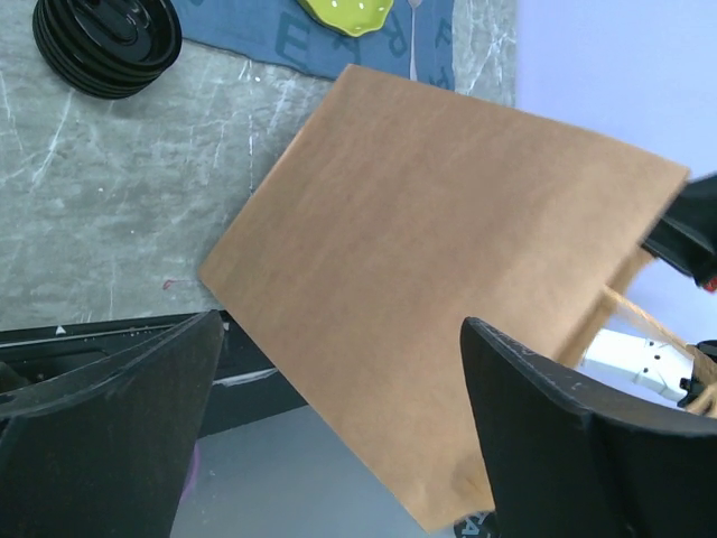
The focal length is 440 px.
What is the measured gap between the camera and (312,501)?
1.827 ft

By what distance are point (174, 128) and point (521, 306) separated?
1.185 feet

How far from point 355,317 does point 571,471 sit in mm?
256

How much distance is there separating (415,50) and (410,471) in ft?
1.984

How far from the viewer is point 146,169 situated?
412 mm

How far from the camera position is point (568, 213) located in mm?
278

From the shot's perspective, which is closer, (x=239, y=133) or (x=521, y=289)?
(x=521, y=289)

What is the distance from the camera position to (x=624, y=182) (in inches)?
10.57

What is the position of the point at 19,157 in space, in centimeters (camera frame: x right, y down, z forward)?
(-27.0, -9.2, 34.7)

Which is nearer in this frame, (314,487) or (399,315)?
(399,315)

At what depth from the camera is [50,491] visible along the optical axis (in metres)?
0.068

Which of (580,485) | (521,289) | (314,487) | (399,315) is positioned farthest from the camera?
(314,487)

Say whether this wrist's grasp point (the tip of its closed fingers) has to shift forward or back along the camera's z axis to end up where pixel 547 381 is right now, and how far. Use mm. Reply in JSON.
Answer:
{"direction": "back", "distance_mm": 60}

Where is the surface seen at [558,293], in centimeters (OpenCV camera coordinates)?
(12.2, 1.3, 26.4)

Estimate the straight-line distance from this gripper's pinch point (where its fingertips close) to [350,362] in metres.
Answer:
0.172

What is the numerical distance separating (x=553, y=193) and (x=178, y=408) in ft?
0.856

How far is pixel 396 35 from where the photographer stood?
0.631 m

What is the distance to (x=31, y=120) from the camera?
35.1 cm

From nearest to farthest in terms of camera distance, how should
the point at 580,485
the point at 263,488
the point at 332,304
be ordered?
1. the point at 580,485
2. the point at 332,304
3. the point at 263,488

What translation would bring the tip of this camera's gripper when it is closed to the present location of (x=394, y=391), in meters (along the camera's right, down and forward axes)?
(0.031, 0.062, 0.141)

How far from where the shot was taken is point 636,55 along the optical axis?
0.763m

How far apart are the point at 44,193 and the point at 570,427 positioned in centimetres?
42.1

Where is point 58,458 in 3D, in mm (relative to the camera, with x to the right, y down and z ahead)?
(-48, 30, 69)

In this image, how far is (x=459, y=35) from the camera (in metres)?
0.745

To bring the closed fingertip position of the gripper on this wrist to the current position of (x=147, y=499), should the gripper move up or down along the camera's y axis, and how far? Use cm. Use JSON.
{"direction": "down", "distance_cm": 3.4}

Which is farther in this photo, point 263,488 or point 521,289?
point 263,488

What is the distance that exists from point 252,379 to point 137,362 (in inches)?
16.27
